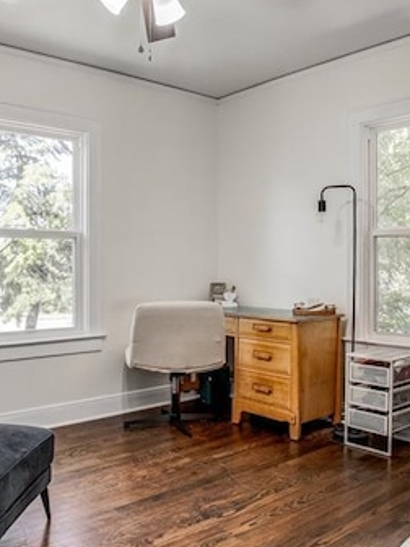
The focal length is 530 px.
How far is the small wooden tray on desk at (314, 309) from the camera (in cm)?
380.6
